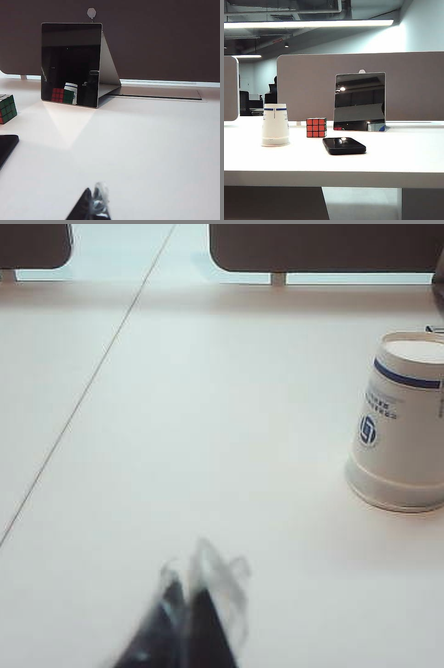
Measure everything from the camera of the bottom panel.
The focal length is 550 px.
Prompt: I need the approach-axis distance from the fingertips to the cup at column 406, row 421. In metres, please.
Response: 0.222 metres

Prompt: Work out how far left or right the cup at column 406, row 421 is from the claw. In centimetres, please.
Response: right by 10.9 centimetres

